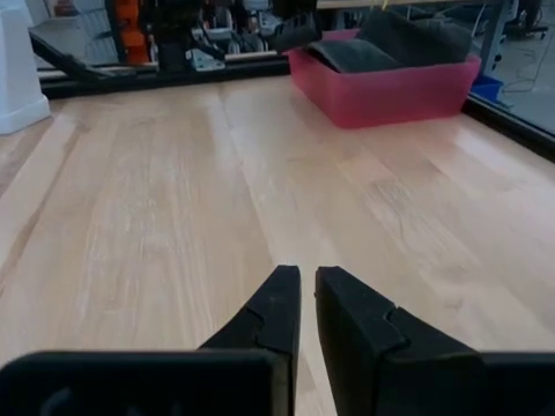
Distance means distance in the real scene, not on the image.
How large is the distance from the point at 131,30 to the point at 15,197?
2.18 m

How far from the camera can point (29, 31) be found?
499 millimetres

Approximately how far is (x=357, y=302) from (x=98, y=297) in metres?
0.22

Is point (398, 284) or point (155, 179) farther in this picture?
point (155, 179)

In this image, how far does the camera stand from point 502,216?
313 millimetres

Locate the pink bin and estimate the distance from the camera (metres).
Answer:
[384,80], 0.439 metres

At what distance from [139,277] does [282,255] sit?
103 millimetres

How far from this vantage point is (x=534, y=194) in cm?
33.7

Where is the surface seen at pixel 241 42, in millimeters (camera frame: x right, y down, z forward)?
(-201, -907, 2070)

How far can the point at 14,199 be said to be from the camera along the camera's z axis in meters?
0.35

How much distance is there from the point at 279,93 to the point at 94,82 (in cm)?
29.2

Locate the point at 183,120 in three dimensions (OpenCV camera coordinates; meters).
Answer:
(-0.126, -0.116, 0.501)

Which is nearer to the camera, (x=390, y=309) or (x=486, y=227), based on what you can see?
(x=390, y=309)

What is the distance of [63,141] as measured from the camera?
1.495ft

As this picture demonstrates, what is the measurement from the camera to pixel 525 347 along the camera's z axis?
21.2 centimetres

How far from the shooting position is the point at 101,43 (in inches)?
88.60

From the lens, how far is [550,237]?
0.29 metres
